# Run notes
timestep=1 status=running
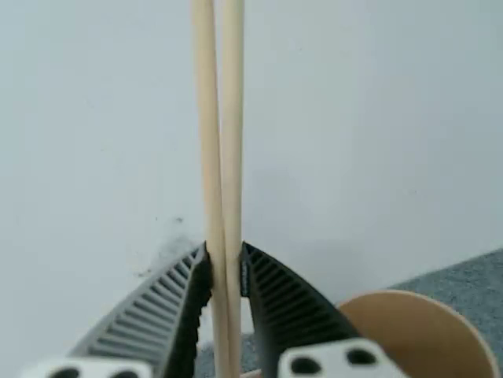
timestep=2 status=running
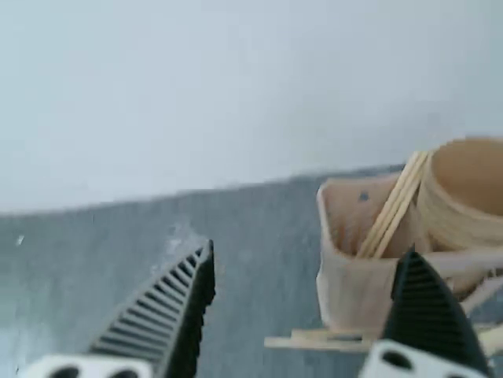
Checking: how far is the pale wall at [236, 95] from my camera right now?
397 millimetres
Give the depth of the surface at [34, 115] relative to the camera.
410 millimetres
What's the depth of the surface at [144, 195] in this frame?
470 millimetres
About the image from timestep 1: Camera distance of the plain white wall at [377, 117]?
303 millimetres
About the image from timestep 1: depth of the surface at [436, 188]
361 millimetres
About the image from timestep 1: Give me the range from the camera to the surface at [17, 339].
349 millimetres
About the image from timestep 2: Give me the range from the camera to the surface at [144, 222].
443 millimetres
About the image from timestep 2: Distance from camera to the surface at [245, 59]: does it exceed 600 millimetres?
No
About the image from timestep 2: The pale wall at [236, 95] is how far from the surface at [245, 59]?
47 millimetres
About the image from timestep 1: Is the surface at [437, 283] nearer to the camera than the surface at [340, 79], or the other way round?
The surface at [340, 79]
